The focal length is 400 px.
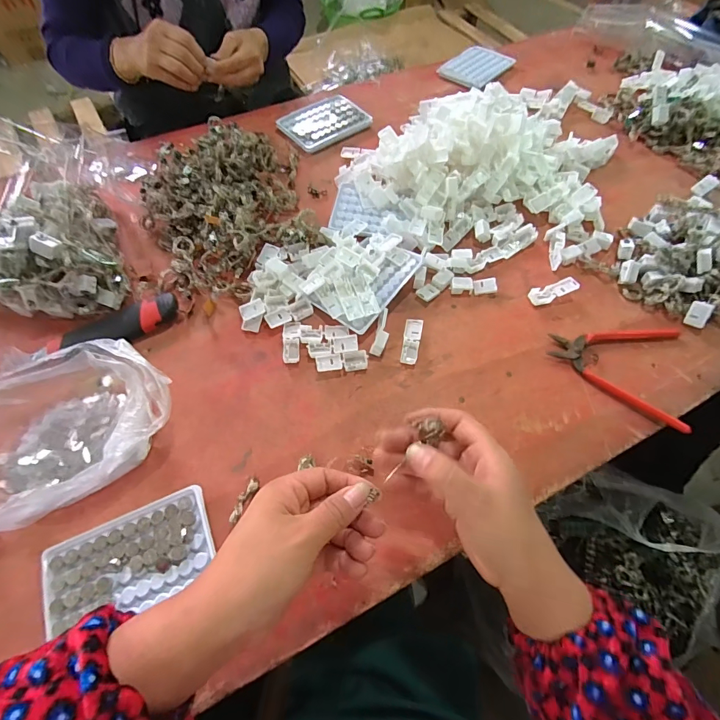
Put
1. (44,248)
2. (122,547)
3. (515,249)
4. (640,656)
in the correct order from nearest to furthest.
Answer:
(640,656) < (122,547) < (44,248) < (515,249)

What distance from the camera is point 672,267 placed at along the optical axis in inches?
18.89

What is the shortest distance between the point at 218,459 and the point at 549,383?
34.8 centimetres

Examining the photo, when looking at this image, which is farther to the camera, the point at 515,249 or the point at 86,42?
the point at 86,42

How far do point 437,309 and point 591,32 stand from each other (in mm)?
773

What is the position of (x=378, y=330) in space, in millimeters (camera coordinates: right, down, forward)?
(21, -33, 446)

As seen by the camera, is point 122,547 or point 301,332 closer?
point 122,547

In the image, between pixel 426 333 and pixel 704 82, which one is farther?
pixel 704 82

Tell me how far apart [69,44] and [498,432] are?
929 mm

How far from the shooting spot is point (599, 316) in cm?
47.1

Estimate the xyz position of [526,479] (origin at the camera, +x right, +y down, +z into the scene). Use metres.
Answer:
(0.155, 0.112, 0.373)

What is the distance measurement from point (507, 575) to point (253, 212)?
492 millimetres

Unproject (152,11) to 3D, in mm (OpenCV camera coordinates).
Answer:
(-366, -616, 708)

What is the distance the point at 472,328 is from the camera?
0.461m

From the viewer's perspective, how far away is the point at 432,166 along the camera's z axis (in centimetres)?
53.7

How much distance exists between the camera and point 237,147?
54.8cm

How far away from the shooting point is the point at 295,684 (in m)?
0.386

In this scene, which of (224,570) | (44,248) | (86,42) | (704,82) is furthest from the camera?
(86,42)

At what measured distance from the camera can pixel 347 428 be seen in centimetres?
40.4

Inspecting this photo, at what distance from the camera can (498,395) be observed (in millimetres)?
420

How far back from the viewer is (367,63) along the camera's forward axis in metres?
1.303

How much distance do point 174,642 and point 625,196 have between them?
2.388ft

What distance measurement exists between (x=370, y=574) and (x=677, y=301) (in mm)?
463
